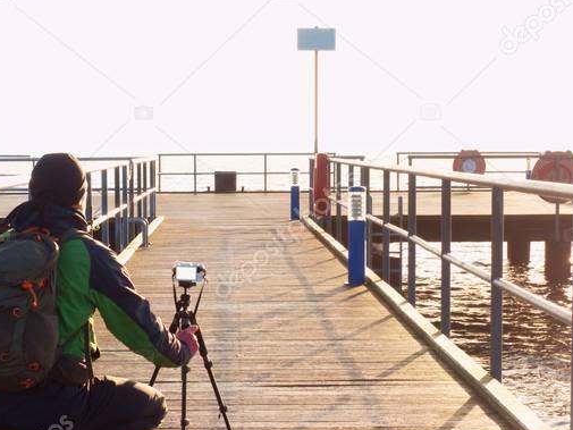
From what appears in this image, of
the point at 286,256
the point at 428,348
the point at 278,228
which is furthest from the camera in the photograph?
the point at 278,228

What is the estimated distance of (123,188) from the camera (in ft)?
55.2

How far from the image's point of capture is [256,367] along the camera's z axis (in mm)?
8502

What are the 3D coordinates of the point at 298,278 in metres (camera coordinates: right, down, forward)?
(0.13, 0.68, 14.02)

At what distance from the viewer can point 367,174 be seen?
14.4 meters

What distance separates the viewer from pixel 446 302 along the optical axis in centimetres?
945

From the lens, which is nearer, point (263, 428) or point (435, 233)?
point (263, 428)

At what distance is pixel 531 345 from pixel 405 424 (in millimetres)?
18900

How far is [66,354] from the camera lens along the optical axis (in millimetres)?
4762

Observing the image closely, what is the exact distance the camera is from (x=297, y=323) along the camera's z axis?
34.5ft

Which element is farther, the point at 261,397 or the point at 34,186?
the point at 261,397

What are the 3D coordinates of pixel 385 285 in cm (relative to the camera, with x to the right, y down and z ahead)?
(94, 67, 1260)

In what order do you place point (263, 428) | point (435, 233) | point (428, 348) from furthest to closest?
point (435, 233), point (428, 348), point (263, 428)

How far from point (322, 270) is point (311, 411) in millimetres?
7872

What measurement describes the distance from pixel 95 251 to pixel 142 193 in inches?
602

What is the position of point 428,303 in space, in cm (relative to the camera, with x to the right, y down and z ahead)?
(328, 205, 3052)

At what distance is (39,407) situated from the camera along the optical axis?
4811mm

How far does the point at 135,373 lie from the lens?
827 cm

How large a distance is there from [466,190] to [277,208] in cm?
775

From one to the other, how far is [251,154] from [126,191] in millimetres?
21668

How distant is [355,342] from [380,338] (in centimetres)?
24

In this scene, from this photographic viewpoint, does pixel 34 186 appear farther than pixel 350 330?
No

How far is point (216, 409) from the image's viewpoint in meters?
7.12
